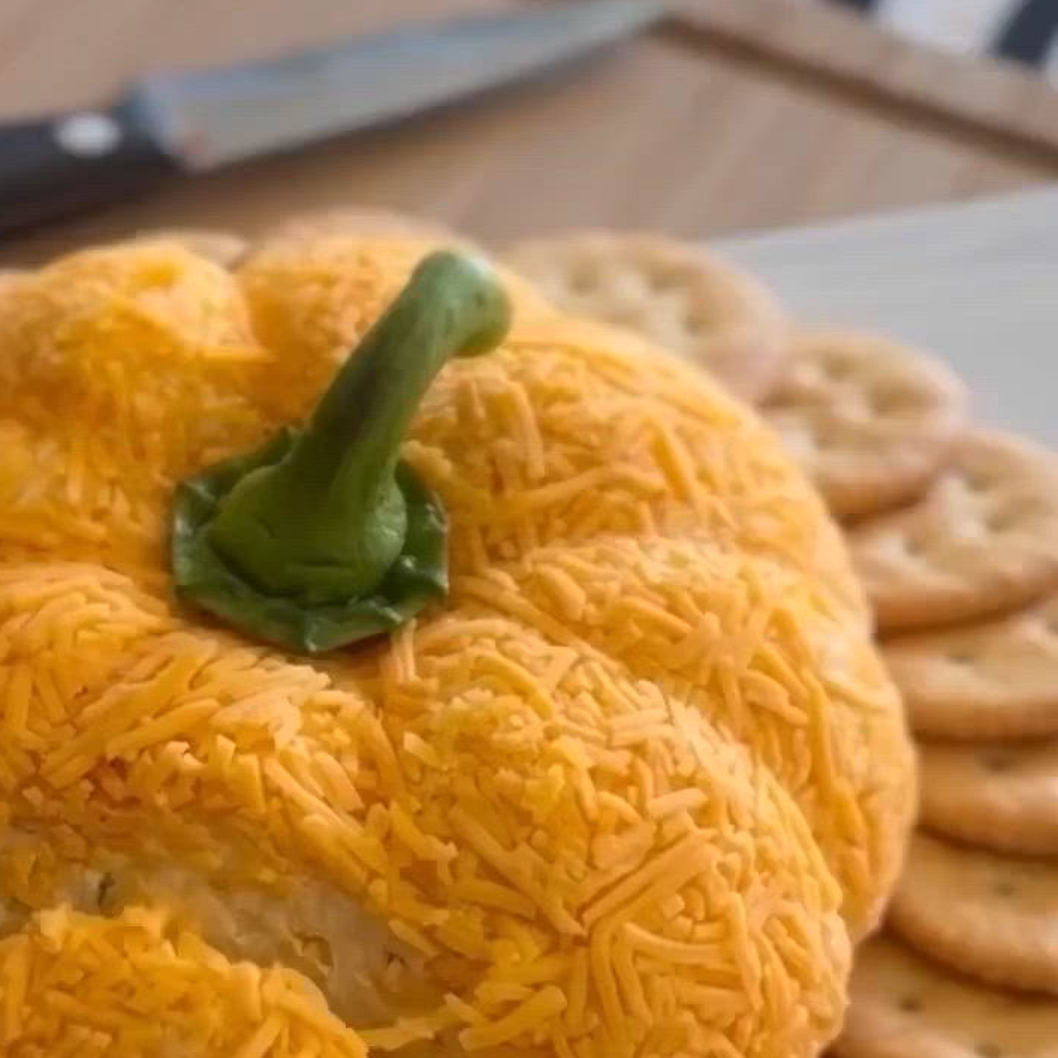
Prompt: Report the depth value at the green bell pepper stem. (Unit: centimetres) Leave out the unit.
Response: 40.5

Prompt: Report the depth value at the pumpkin-shaped cheese ball. (Unit: centimetres) Leave out the unit.
Response: 40.4

Prompt: Report the depth value at the silver knife blade seen at x=374, y=78. (Unit: centimetres) Leave out the unit.
Response: 60.0

